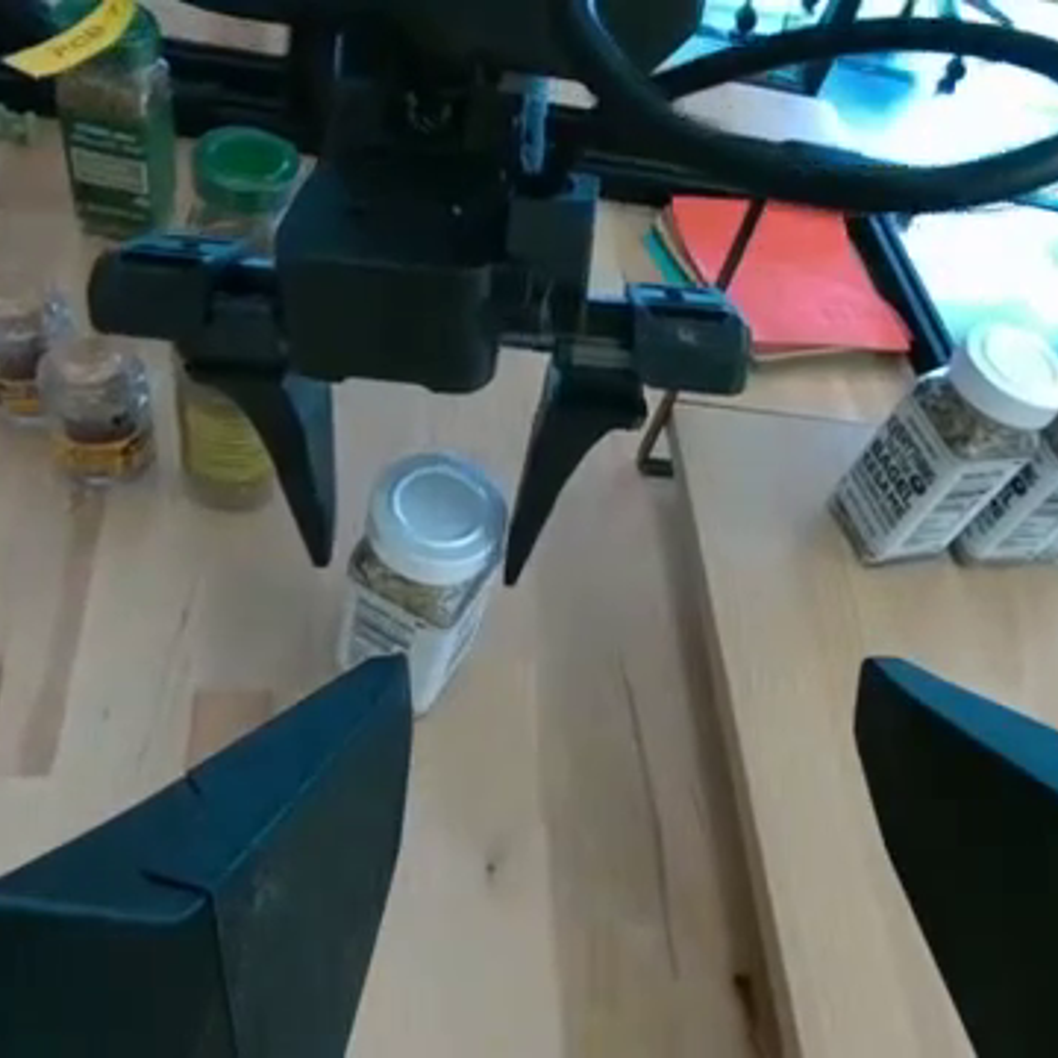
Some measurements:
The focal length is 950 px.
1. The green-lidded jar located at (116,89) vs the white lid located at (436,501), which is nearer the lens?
the white lid
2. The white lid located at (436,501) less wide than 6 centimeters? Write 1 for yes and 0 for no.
1
